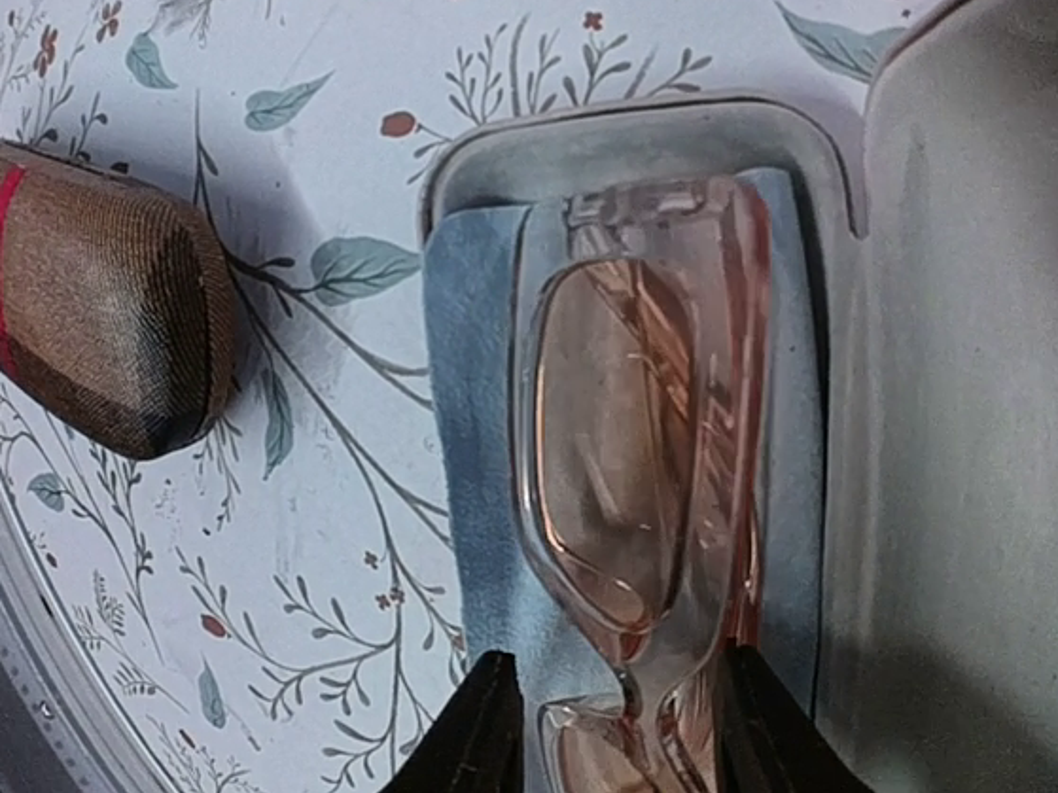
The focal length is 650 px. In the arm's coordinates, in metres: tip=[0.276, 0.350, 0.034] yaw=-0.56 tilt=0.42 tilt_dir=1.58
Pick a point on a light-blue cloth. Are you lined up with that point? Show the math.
Light-blue cloth: at (511, 614)
Where the gripper would land: (625, 657)
Gap right in the image ≈ -0.021 m
Gap up in the image ≈ 0.005 m
Image right, in the arm's axes = (cos(yaw), sin(yaw)) = (cos(-0.56), sin(-0.56)) = (0.847, -0.531)
Image up, in the arm's axes = (-sin(yaw), cos(yaw)) = (0.531, 0.847)
Move = gap right * image right + gap up * image up = -0.021 * (0.847, -0.531) + 0.005 * (0.531, 0.847) = (-0.015, 0.015) m
New position = tip + move = (0.276, 0.350) + (-0.015, 0.015) = (0.261, 0.365) m
Distance to move = sqrt((-0.015)^2 + 0.015^2) = 0.021 m
Lined up (within 0.02 m)? 0.021 >= 0.02, so no
